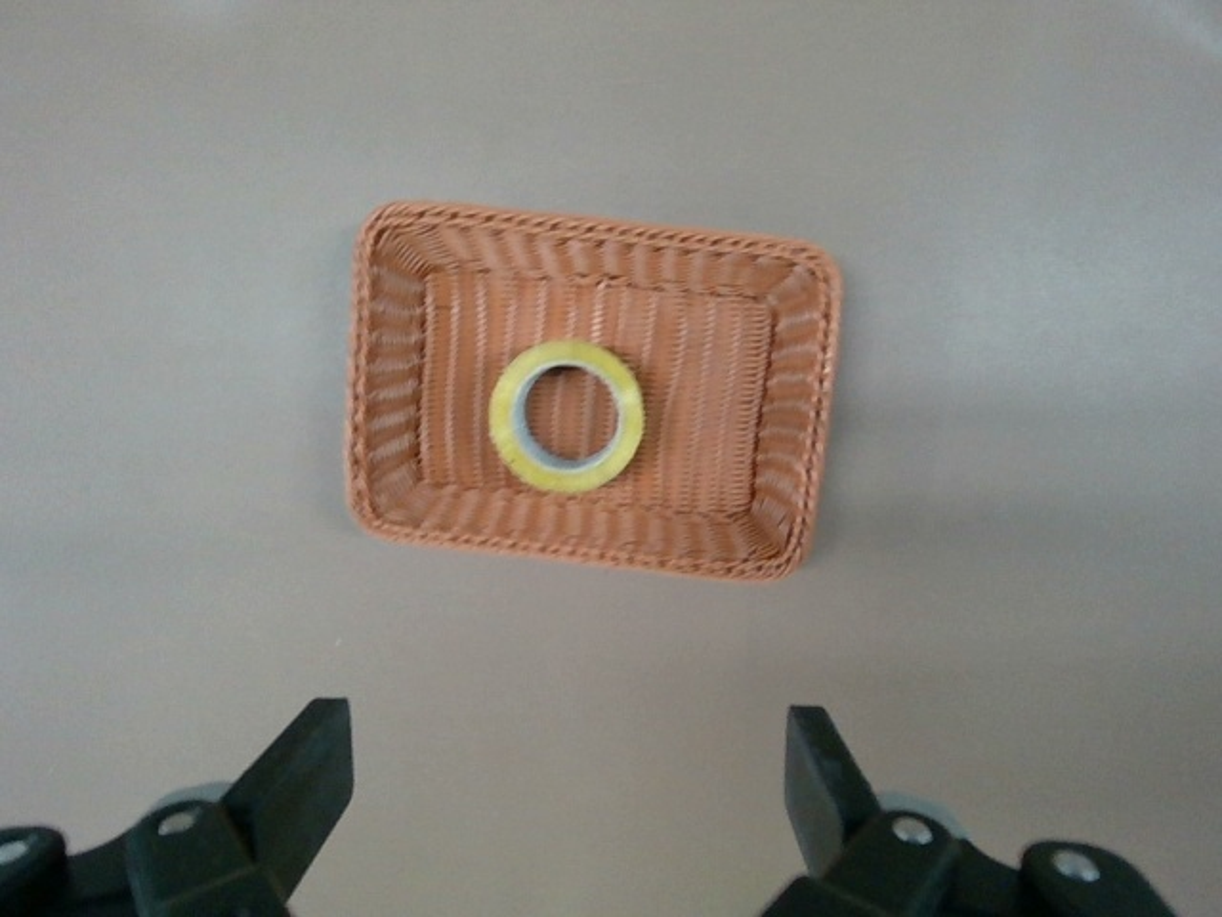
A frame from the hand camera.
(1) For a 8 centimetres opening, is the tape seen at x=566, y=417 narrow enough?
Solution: No
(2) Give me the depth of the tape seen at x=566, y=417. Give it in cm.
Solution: 59.9 centimetres
